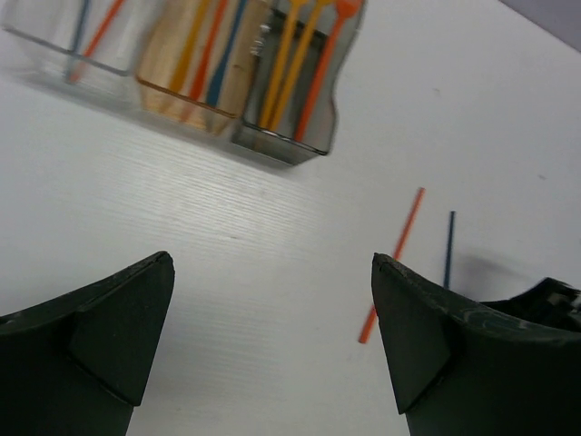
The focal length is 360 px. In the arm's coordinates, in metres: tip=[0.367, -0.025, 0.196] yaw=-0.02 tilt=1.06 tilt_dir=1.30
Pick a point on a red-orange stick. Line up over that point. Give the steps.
Red-orange stick: at (368, 327)
Going straight down, the gripper lands at: (195, 263)
Gap right in the picture ≈ 0.180 m
Gap up in the picture ≈ -0.065 m
Picture right, in the arm's axes = (cos(yaw), sin(yaw)) = (cos(-0.02), sin(-0.02)) = (1.000, -0.020)
Picture up, in the arm's axes = (-sin(yaw), cos(yaw)) = (0.020, 1.000)
Move = gap right * picture right + gap up * picture up = 0.180 * (1.000, -0.020) + (-0.065) * (0.020, 1.000) = (0.179, -0.069) m
New position = tip + move = (0.367, -0.025) + (0.179, -0.069) = (0.546, -0.094) m
Distance to move = sqrt(0.179^2 + (-0.069)^2) = 0.192 m
Lined up already (within 0.02 m)? 0.192 >= 0.02, so no
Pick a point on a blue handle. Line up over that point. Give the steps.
Blue handle: at (216, 81)
Going straight down, the gripper lands at: (195, 263)
Gap right in the picture ≈ 0.008 m
Gap up in the picture ≈ 0.160 m
Picture right, in the arm's axes = (cos(yaw), sin(yaw)) = (cos(-0.02), sin(-0.02)) = (1.000, -0.020)
Picture up, in the arm's axes = (-sin(yaw), cos(yaw)) = (0.020, 1.000)
Move = gap right * picture right + gap up * picture up = 0.008 * (1.000, -0.020) + 0.160 * (0.020, 1.000) = (0.011, 0.160) m
New position = tip + move = (0.367, -0.025) + (0.011, 0.160) = (0.378, 0.135) m
Distance to move = sqrt(0.011^2 + 0.160^2) = 0.160 m
Lined up already (within 0.02 m)? 0.160 >= 0.02, so no
